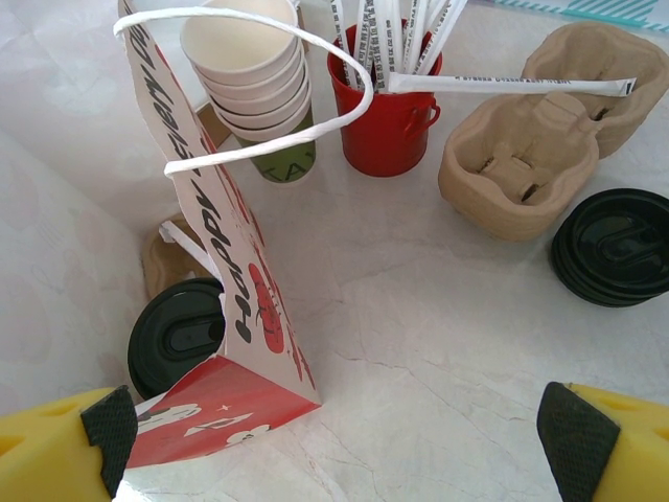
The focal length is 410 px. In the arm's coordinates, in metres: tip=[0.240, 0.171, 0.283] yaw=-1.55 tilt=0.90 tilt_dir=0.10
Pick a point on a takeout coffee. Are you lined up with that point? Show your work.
Takeout coffee: pixel (176, 333)
Going straight down, the gripper lands at: (365, 435)
Offset right in the picture ≈ -0.115 m
Offset up in the picture ≈ 0.057 m
Picture right, in the arm's axes = (cos(yaw), sin(yaw)) = (cos(-1.55), sin(-1.55)) = (0.021, -1.000)
Picture up, in the arm's axes = (-sin(yaw), cos(yaw)) = (1.000, 0.021)
Move = offset right × picture right + offset up × picture up = -0.115 × (0.021, -1.000) + 0.057 × (1.000, 0.021) = (0.055, 0.116) m
New position = tip + move = (0.240, 0.171) + (0.055, 0.116) = (0.295, 0.287) m
Length of the move = √(0.055² + 0.116²) = 0.128 m
Lined up (within 0.02 m)? 0.128 ≥ 0.02, so no
